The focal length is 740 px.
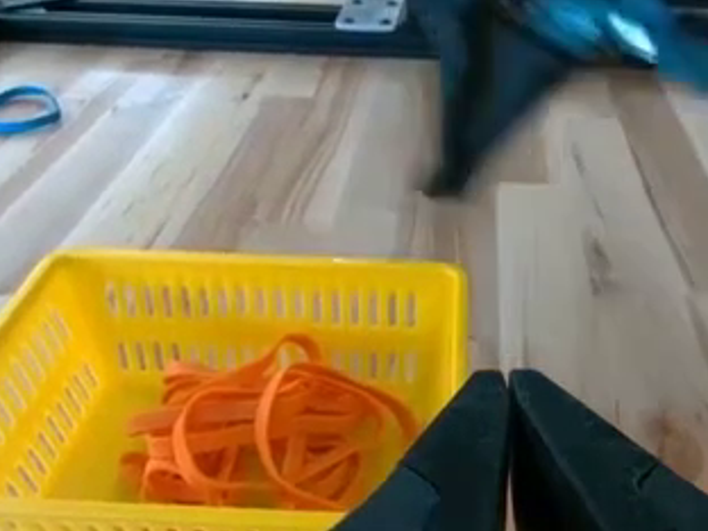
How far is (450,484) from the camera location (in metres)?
0.068

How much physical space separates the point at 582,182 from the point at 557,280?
0.340ft

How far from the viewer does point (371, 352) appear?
281 mm

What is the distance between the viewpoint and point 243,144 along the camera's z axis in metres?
0.481

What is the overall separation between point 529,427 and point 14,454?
0.210m

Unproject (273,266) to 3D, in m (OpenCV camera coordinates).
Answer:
(-0.028, 0.001, 0.270)

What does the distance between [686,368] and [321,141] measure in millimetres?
275

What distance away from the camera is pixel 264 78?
1.877 ft

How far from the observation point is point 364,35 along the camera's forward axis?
0.601m

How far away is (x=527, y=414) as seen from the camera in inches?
3.35

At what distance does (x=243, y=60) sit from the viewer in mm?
604

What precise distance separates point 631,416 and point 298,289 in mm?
137

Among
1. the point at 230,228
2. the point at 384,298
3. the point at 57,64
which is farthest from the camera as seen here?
the point at 57,64

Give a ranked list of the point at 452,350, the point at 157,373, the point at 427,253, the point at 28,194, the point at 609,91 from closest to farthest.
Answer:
the point at 452,350 → the point at 157,373 → the point at 427,253 → the point at 28,194 → the point at 609,91

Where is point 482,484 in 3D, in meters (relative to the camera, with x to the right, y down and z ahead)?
(0.012, 0.021, 0.068)

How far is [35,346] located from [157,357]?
0.152 ft

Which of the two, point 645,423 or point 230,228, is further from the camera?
point 230,228

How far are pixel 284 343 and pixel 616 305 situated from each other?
15.7 centimetres

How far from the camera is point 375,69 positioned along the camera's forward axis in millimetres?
585

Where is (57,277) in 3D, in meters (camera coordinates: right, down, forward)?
(-0.105, 0.005, 0.278)

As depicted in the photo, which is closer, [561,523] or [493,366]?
[561,523]

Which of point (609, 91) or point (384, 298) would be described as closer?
point (384, 298)

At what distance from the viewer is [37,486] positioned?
0.832 ft
